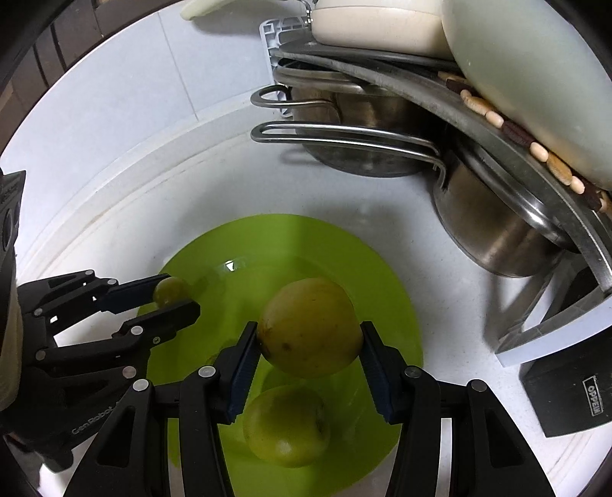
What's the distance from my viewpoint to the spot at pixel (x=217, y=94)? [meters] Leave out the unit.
0.257
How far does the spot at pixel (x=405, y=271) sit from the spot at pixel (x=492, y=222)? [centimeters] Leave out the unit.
8.2
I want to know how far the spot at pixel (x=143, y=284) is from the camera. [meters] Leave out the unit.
0.129
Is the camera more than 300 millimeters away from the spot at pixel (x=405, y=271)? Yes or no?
No.
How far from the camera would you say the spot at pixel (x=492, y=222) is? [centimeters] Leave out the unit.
13.5
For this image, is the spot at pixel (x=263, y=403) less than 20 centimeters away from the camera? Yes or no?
Yes.
